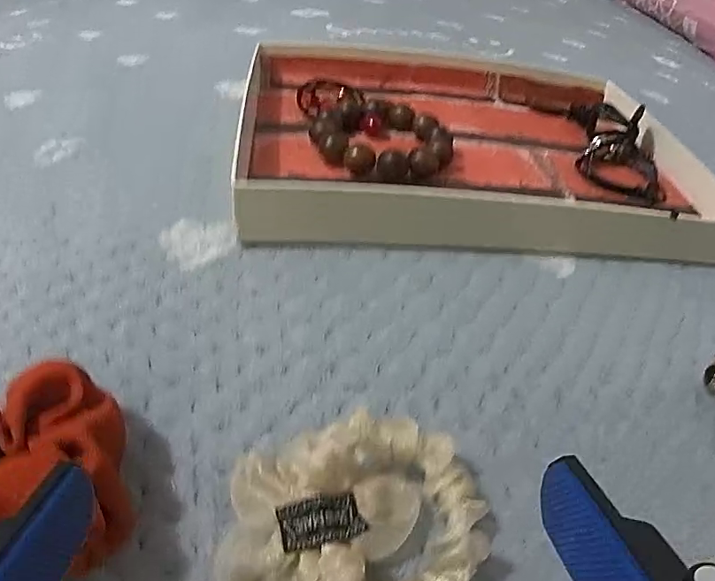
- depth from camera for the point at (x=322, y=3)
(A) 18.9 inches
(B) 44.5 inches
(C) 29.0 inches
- (C) 29.0 inches
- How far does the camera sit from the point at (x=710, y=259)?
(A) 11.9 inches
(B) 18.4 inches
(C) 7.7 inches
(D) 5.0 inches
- (A) 11.9 inches
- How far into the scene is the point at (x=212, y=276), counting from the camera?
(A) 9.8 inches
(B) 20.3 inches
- (A) 9.8 inches
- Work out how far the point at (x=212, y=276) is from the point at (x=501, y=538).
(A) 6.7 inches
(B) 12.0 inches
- (A) 6.7 inches
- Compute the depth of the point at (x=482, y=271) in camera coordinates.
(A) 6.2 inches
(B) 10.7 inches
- (B) 10.7 inches
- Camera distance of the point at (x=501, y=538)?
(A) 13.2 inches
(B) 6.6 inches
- (B) 6.6 inches
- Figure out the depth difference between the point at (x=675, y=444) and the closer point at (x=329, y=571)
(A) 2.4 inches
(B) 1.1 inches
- (A) 2.4 inches
